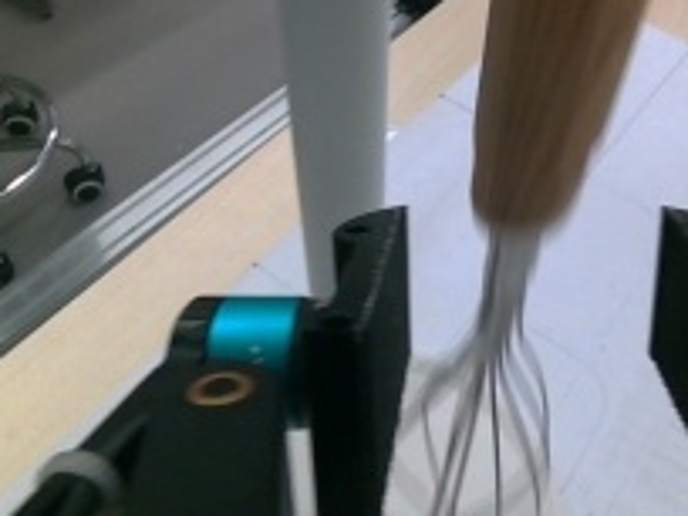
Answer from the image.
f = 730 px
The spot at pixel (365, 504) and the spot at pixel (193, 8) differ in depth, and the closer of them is the spot at pixel (365, 504).
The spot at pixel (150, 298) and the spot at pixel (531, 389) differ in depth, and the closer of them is the spot at pixel (531, 389).
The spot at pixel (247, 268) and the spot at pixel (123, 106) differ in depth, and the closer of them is the spot at pixel (247, 268).
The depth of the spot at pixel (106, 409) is 434 millimeters.
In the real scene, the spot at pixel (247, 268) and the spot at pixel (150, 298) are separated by 62 millimeters, point to point.
